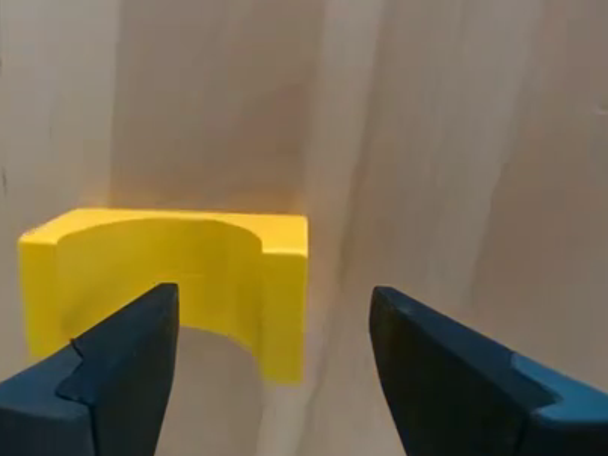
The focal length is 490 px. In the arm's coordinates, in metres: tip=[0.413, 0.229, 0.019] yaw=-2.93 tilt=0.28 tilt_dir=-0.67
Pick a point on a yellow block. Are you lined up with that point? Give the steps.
Yellow block: at (101, 254)
Where the gripper would land: (277, 307)
Gap right in the picture ≈ -0.042 m
Gap up in the picture ≈ 0.011 m
Picture right, in the arm's axes = (cos(yaw), sin(yaw)) = (cos(-2.93), sin(-2.93)) = (-0.978, -0.210)
Picture up, in the arm's axes = (-sin(yaw), cos(yaw)) = (0.210, -0.978)
Move = gap right × picture right + gap up × picture up = -0.042 × (-0.978, -0.210) + 0.011 × (0.210, -0.978) = (0.043, -0.002) m
New position = tip + move = (0.413, 0.229) + (0.043, -0.002) = (0.456, 0.227) m
Distance to move = √(0.043² + (-0.002)²) = 0.043 m
Lined up (within 0.02 m)? 0.043 ≥ 0.02, so no
